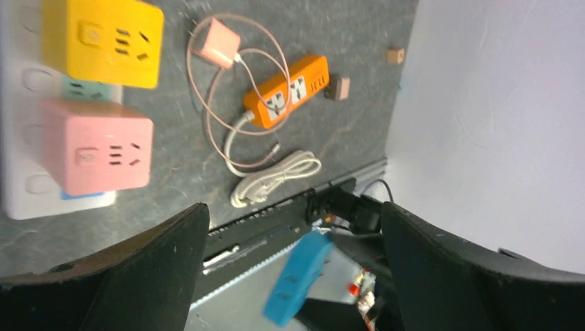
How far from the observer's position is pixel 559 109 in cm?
65.4

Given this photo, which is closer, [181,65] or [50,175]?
[50,175]

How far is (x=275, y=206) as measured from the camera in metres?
0.561

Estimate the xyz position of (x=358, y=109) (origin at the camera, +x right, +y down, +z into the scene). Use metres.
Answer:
(0.140, -0.131, 0.684)

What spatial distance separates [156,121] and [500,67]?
767 millimetres

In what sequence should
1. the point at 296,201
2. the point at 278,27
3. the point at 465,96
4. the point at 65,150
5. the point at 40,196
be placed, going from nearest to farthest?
the point at 65,150
the point at 40,196
the point at 278,27
the point at 296,201
the point at 465,96

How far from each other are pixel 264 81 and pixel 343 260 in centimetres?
65.9

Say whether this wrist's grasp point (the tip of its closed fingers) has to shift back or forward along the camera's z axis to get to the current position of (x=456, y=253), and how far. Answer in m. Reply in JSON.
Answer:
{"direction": "back", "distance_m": 0.068}

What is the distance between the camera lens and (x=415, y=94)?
0.844 meters

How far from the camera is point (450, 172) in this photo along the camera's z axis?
0.827 meters

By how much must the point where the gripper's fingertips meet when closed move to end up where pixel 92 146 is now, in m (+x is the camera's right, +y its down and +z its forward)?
(-0.145, -0.033, 0.062)

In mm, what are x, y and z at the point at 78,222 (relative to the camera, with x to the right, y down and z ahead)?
(-225, 58, 304)

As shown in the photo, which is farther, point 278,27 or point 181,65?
point 278,27

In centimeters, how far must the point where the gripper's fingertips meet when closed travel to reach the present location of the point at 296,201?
46.2

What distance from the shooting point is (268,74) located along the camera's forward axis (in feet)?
1.436

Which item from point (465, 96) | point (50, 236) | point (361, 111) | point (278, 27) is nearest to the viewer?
point (50, 236)

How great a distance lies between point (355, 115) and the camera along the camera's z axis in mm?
686

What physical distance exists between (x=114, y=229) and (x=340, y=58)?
46.2cm

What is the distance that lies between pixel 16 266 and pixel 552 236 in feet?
3.211

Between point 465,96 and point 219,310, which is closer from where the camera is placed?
point 219,310

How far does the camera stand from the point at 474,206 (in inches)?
31.71

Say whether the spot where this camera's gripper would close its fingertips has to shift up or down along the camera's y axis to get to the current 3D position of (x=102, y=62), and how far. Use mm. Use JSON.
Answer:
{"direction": "up", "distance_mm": 89}

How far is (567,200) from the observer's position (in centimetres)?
67.9

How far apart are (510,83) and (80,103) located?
835 mm

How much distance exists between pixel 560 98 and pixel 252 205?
0.703m

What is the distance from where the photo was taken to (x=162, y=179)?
362 millimetres

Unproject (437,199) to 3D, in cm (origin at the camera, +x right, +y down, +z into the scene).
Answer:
(40.7, 9.7, 86.7)
